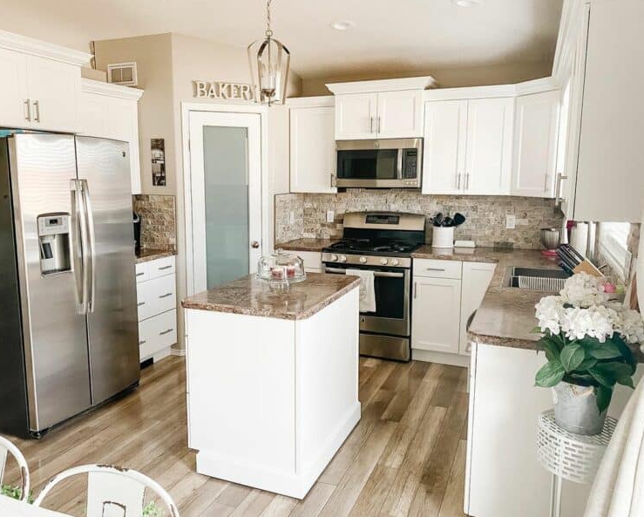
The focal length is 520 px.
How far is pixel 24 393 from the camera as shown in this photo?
2.99 m

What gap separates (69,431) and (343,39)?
3.34m

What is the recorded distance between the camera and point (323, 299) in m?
2.62

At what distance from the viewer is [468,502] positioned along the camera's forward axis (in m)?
2.22

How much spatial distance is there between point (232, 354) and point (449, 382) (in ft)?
6.80

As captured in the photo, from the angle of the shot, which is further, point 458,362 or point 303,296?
point 458,362

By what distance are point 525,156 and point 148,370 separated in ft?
11.4

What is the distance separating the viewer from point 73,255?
10.2 ft

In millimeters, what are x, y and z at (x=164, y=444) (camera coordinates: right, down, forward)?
(-923, 1086, 3023)

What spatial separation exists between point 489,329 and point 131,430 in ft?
7.43

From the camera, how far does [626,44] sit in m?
1.80

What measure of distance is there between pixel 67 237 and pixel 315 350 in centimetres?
170

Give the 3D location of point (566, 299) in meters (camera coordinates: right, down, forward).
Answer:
(0.85, 0.14, 1.80)

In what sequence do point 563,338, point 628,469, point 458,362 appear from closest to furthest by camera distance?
point 628,469 → point 563,338 → point 458,362

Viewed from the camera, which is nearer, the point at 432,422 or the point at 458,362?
the point at 432,422

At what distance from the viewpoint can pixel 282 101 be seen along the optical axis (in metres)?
2.24

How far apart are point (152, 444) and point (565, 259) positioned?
9.96 ft

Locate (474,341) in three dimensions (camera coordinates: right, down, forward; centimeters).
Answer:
(62, 34, 210)

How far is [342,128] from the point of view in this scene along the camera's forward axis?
4588mm

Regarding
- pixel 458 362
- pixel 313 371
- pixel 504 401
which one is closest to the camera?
pixel 504 401

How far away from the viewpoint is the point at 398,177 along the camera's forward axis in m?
4.47

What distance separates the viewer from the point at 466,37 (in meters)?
3.84
